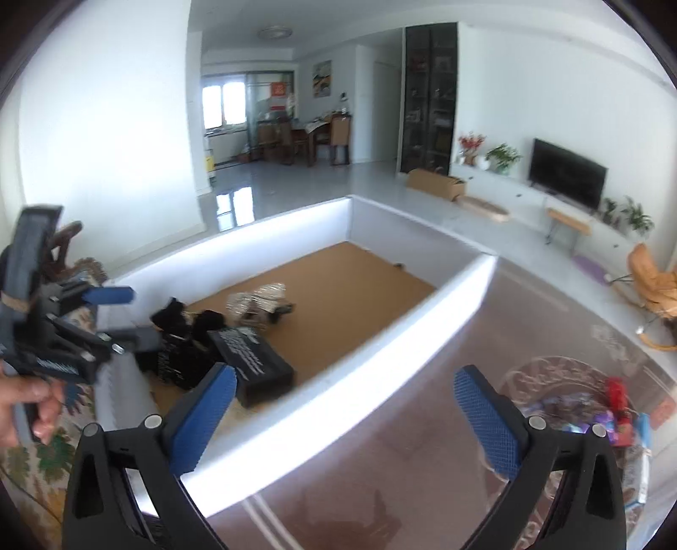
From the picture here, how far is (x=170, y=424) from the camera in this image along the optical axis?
61 millimetres

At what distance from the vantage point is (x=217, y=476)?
13.1 centimetres

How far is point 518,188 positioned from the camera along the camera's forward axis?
7.059 ft

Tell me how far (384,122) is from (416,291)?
15.533 ft

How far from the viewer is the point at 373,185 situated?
9.936 feet

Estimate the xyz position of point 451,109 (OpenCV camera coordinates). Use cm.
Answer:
(130.6, -217.3, 236.7)

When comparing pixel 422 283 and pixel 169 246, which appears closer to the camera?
pixel 422 283

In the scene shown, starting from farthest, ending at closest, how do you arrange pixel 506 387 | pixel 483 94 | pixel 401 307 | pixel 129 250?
pixel 483 94 > pixel 129 250 > pixel 401 307 > pixel 506 387

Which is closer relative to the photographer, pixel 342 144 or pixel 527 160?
pixel 527 160

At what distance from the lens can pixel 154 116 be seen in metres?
1.13

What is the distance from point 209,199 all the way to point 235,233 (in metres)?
2.92

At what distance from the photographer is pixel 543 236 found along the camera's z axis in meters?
2.04

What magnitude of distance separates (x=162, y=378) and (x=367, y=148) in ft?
15.53

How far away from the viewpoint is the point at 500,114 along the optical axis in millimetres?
2010

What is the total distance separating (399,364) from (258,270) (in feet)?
0.93

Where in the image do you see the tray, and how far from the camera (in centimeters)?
(339, 398), 19.4 centimeters

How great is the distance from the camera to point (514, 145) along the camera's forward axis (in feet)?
6.81

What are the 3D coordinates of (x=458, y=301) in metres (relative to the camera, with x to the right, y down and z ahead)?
(0.144, 0.014, 0.303)
